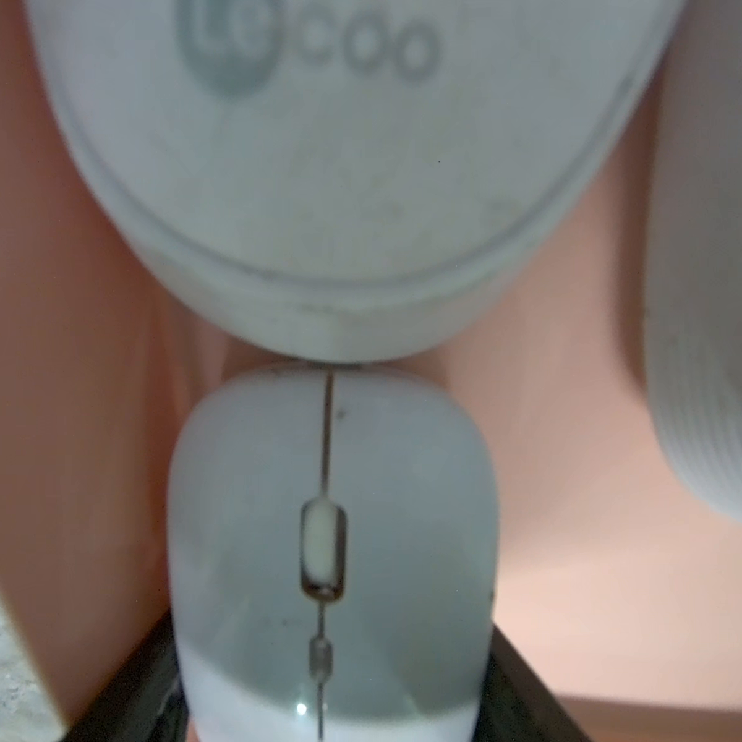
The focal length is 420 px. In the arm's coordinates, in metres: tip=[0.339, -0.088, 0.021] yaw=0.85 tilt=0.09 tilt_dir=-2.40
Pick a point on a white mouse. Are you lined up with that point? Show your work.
White mouse: pixel (392, 554)
Spot straight below the gripper: (328, 570)
Error right in the image: about 0.012 m
Error up in the image: about 0.040 m
Image right, in the arm's axes = (cos(yaw), sin(yaw)) = (cos(0.85), sin(0.85)) = (0.660, 0.751)
Image up, in the arm's axes = (-sin(yaw), cos(yaw)) = (-0.751, 0.660)
Move = error right * image right + error up * image up = 0.012 * (0.660, 0.751) + 0.040 * (-0.751, 0.660) = (-0.022, 0.035) m
Goal = tip + move = (0.339, -0.088) + (-0.022, 0.035) = (0.317, -0.053) m
Length of the move = sqrt((-0.022)^2 + 0.035^2) = 0.041 m
Lined up (within 0.02 m)? 0.041 >= 0.02, so no
